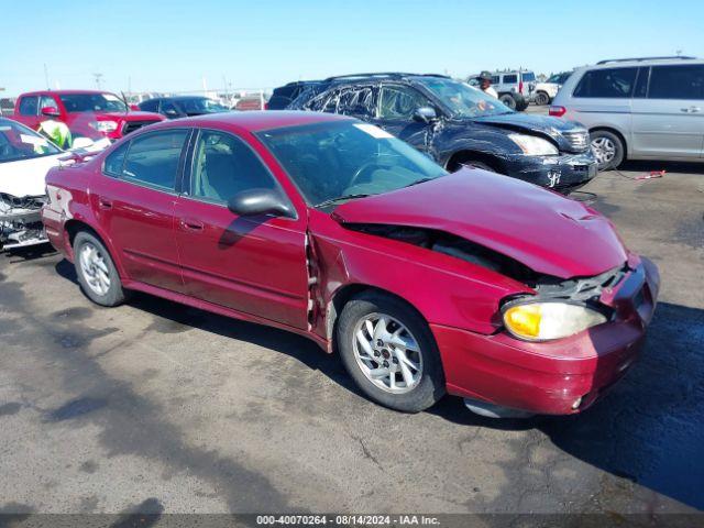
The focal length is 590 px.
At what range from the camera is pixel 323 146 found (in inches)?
158

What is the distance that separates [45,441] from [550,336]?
2.78 metres

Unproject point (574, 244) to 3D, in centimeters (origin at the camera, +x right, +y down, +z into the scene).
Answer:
(117, -10, 308)

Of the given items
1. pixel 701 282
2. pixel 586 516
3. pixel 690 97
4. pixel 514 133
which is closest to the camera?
pixel 586 516

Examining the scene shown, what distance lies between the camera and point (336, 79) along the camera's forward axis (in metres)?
8.61

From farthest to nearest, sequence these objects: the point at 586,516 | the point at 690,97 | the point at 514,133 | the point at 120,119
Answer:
the point at 120,119 > the point at 690,97 > the point at 514,133 > the point at 586,516

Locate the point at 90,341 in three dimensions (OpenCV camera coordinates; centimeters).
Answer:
(-202, 60, 453)

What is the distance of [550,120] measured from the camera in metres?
7.40

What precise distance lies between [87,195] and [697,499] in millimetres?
4604

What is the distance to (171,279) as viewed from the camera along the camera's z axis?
14.3 feet

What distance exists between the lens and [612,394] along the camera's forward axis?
11.2 feet

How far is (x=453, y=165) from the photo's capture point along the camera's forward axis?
705 cm

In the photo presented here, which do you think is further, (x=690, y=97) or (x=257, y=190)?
(x=690, y=97)

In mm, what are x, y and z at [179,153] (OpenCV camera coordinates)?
(-1240, -796, 4223)

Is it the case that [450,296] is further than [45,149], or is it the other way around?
[45,149]

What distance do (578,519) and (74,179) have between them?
453 cm

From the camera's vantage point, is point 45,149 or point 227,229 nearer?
point 227,229

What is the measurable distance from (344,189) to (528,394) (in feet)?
5.58

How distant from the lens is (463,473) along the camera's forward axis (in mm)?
2832

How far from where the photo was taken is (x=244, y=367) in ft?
13.0

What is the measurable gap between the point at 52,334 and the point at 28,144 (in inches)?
155

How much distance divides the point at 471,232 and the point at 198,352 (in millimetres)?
2258

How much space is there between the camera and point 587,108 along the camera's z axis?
10078mm
